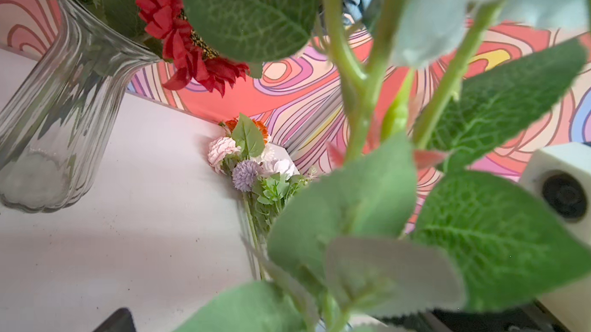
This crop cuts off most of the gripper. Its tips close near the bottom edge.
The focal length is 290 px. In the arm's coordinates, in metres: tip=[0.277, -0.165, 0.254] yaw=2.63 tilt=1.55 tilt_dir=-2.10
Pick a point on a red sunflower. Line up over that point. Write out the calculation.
Red sunflower: at (200, 62)
Where the gripper would land: (269, 324)
Gap right in the image ≈ -0.068 m
Gap up in the image ≈ 0.120 m
Image right, in the arm's axes = (cos(yaw), sin(yaw)) = (cos(2.63), sin(2.63)) = (-0.872, 0.490)
Image up, in the arm's axes = (-sin(yaw), cos(yaw)) = (-0.490, -0.872)
Move = gap right × image right + gap up × image up = -0.068 × (-0.872, 0.490) + 0.120 × (-0.490, -0.872) = (0.000, -0.138) m
Goal = tip + move = (0.277, -0.165) + (0.000, -0.138) = (0.277, -0.303) m
Distance to move = √(0.000² + (-0.138)²) = 0.138 m
Lined up before moving (within 0.02 m)? 0.138 ≥ 0.02, so no
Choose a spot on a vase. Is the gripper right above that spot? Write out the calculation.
Vase: at (39, 150)
Where the gripper would land: (269, 324)
Gap right in the image ≈ -0.137 m
Gap up in the image ≈ 0.179 m
Image right, in the arm's axes = (cos(yaw), sin(yaw)) = (cos(2.63), sin(2.63)) = (-0.872, 0.490)
Image up, in the arm's axes = (-sin(yaw), cos(yaw)) = (-0.490, -0.872)
Move = gap right × image right + gap up × image up = -0.137 × (-0.872, 0.490) + 0.179 × (-0.490, -0.872) = (0.032, -0.223) m
Goal = tip + move = (0.277, -0.165) + (0.032, -0.223) = (0.309, -0.388) m
Distance to move = √(0.032² + (-0.223)²) = 0.225 m
Lined up (within 0.02 m)? 0.225 ≥ 0.02, so no
